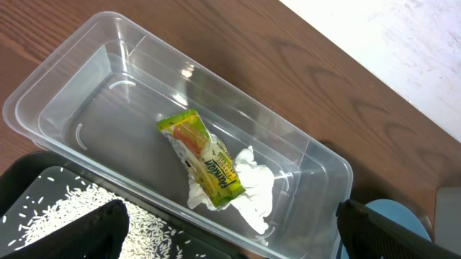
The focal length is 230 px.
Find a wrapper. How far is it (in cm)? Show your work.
Location: (201, 162)
Edges: (176, 115), (234, 198)
Span in pixels = √((234 - 176)² + (198 - 115)²) = 101 px
Actual span ≈ 12.8 cm
Distance = focal length × actual span / span in pixels = 230 × 12.8 / 101 = 29.1 cm
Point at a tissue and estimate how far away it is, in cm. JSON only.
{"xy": [248, 191], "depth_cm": 30.1}
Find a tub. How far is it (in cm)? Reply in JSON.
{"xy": [42, 93], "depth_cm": 19.5}
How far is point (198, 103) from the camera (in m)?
0.33
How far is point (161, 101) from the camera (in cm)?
32.2
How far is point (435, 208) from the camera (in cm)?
47.2
